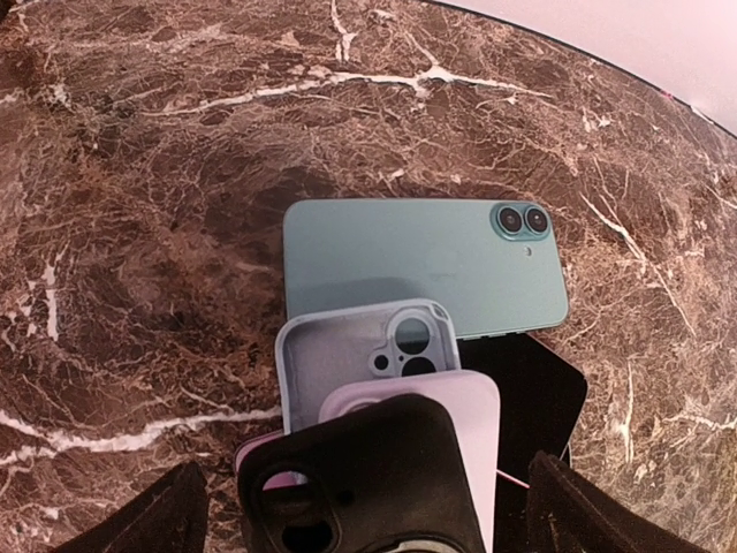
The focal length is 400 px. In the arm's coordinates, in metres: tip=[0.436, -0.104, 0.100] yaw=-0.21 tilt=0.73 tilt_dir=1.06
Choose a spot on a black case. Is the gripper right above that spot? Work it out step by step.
Black case: at (382, 466)
Spot straight below the gripper: (345, 467)
Offset right in the image ~ 0.013 m
Offset up in the image ~ 0.000 m
Image right, in the arm's axes = (cos(yaw), sin(yaw)) = (cos(-0.21), sin(-0.21)) = (0.978, -0.208)
Image up, in the arm's axes = (-sin(yaw), cos(yaw)) = (0.208, 0.978)
Move = offset right * image right + offset up * image up = 0.013 * (0.978, -0.208) + 0.000 * (0.208, 0.978) = (0.013, -0.003) m
Goal = tip + move = (0.436, -0.104) + (0.013, -0.003) = (0.449, -0.107) m
Length of the move = sqrt(0.013**2 + (-0.003)**2) = 0.013 m
Lined up (within 0.02 m)? 0.013 < 0.02, so yes
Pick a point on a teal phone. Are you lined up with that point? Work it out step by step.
Teal phone: at (481, 258)
Spot straight below the gripper: (345, 467)
Offset right in the image ~ 0.077 m
Offset up in the image ~ 0.087 m
Image right, in the arm's axes = (cos(yaw), sin(yaw)) = (cos(-0.21), sin(-0.21)) = (0.978, -0.208)
Image up, in the arm's axes = (-sin(yaw), cos(yaw)) = (0.208, 0.978)
Move = offset right * image right + offset up * image up = 0.077 * (0.978, -0.208) + 0.087 * (0.208, 0.978) = (0.093, 0.069) m
Goal = tip + move = (0.436, -0.104) + (0.093, 0.069) = (0.529, -0.035) m
Length of the move = sqrt(0.093**2 + 0.069**2) = 0.116 m
Lined up (within 0.02 m)? 0.116 >= 0.02, so no
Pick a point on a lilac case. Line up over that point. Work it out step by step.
Lilac case: at (466, 392)
Spot straight below the gripper: (345, 467)
Offset right in the image ~ 0.052 m
Offset up in the image ~ 0.023 m
Image right, in the arm's axes = (cos(yaw), sin(yaw)) = (cos(-0.21), sin(-0.21)) = (0.978, -0.208)
Image up, in the arm's axes = (-sin(yaw), cos(yaw)) = (0.208, 0.978)
Move = offset right * image right + offset up * image up = 0.052 * (0.978, -0.208) + 0.023 * (0.208, 0.978) = (0.056, 0.012) m
Goal = tip + move = (0.436, -0.104) + (0.056, 0.012) = (0.492, -0.092) m
Length of the move = sqrt(0.056**2 + 0.012**2) = 0.057 m
Already lined up (within 0.02 m)? 0.057 >= 0.02, so no
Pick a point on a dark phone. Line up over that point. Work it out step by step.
Dark phone: at (544, 391)
Spot straight below the gripper: (345, 467)
Offset right in the image ~ 0.114 m
Offset up in the image ~ 0.020 m
Image right, in the arm's axes = (cos(yaw), sin(yaw)) = (cos(-0.21), sin(-0.21)) = (0.978, -0.208)
Image up, in the arm's axes = (-sin(yaw), cos(yaw)) = (0.208, 0.978)
Move = offset right * image right + offset up * image up = 0.114 * (0.978, -0.208) + 0.020 * (0.208, 0.978) = (0.116, -0.004) m
Goal = tip + move = (0.436, -0.104) + (0.116, -0.004) = (0.552, -0.108) m
Length of the move = sqrt(0.116**2 + (-0.004)**2) = 0.116 m
Already lined up (within 0.02 m)? 0.116 >= 0.02, so no
